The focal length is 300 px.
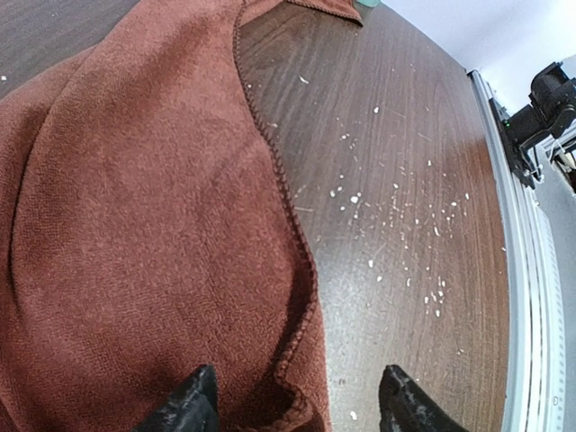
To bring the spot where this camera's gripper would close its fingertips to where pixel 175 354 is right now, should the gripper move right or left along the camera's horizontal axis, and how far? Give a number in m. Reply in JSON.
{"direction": "left", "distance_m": 0.048}

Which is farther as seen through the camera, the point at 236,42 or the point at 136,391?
the point at 236,42

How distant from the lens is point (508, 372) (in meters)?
0.190

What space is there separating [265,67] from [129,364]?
0.656ft

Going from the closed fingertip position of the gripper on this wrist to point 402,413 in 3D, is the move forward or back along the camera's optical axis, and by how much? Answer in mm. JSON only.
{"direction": "back", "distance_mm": 24}

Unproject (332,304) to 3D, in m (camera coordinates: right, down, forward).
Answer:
(0.018, 0.039, 0.146)

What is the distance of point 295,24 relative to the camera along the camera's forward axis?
0.247 meters

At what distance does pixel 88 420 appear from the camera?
7.7 cm

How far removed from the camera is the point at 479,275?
214mm

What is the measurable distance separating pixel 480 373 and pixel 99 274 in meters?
0.241

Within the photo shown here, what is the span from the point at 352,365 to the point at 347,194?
3.84 inches

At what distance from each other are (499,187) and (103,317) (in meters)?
0.393

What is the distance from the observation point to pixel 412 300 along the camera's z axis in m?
0.170

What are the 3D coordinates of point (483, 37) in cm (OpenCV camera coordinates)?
(37.2, -37.1, 44.0)

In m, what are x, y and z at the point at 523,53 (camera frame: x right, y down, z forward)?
(0.470, -0.354, 0.433)

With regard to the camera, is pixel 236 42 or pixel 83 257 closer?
pixel 83 257

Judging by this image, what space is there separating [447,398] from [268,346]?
125 mm

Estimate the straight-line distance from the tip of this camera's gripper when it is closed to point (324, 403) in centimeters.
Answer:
3.5

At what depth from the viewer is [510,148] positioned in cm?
36.9

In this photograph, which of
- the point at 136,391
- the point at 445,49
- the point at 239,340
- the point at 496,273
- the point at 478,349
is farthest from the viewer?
the point at 445,49

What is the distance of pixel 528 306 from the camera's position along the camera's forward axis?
24.0cm

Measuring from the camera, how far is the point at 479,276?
0.702 feet

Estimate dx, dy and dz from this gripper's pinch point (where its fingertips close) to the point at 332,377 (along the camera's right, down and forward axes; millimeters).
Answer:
(16, 19, 36)

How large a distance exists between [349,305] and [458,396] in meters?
0.107

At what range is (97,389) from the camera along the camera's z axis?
0.279 feet

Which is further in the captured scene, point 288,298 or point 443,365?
point 443,365

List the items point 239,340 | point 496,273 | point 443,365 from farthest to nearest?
point 496,273 → point 443,365 → point 239,340
